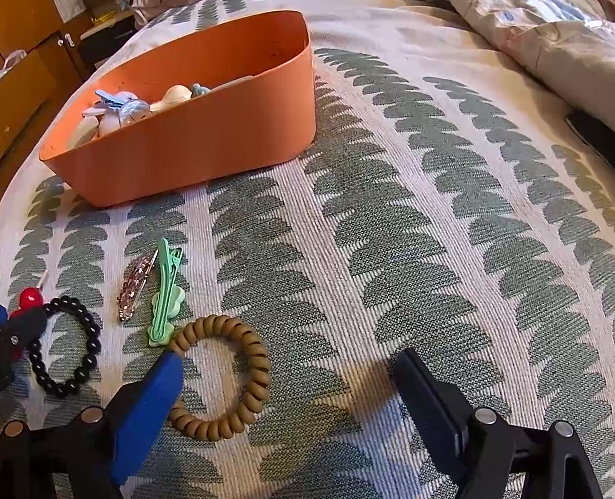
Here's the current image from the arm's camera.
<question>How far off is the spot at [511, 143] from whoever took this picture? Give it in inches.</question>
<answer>~7.0 in.</answer>
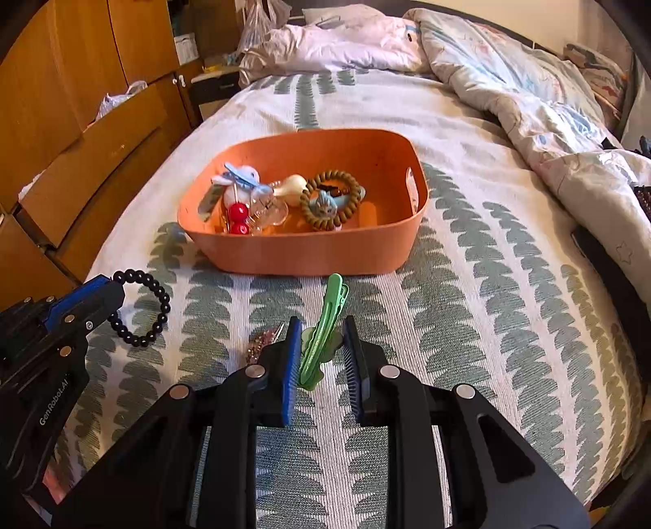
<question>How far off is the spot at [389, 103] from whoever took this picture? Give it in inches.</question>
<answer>~18.3 in.</answer>
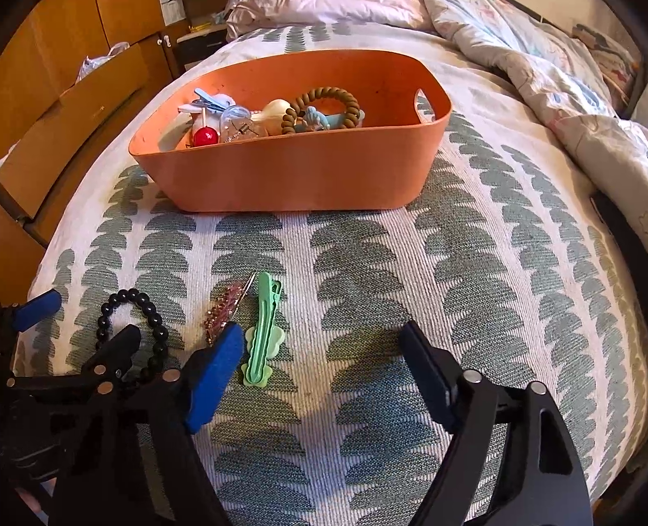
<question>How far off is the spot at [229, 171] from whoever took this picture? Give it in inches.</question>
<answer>~4.6 in.</answer>
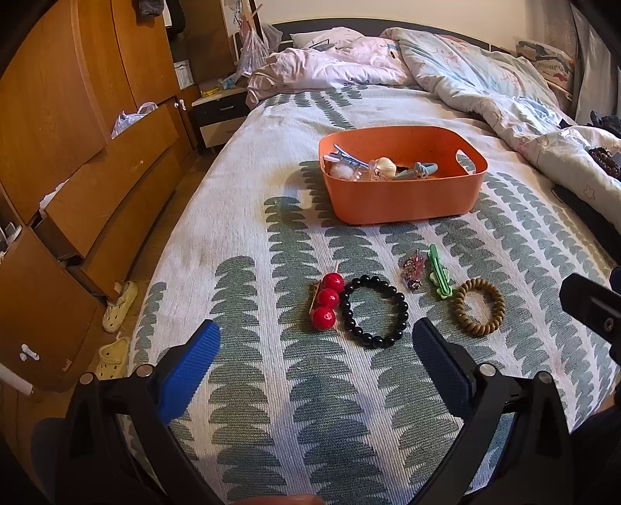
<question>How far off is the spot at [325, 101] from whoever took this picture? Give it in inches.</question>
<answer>~26.1 in.</answer>
